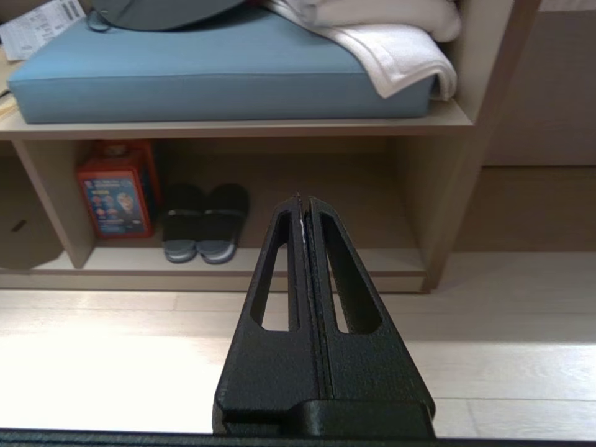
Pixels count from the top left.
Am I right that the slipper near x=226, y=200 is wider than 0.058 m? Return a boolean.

True

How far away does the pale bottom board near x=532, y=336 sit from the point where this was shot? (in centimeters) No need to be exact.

84 cm

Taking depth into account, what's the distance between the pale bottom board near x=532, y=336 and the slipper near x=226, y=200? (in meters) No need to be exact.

0.76 m

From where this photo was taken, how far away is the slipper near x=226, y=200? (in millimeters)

1048 mm

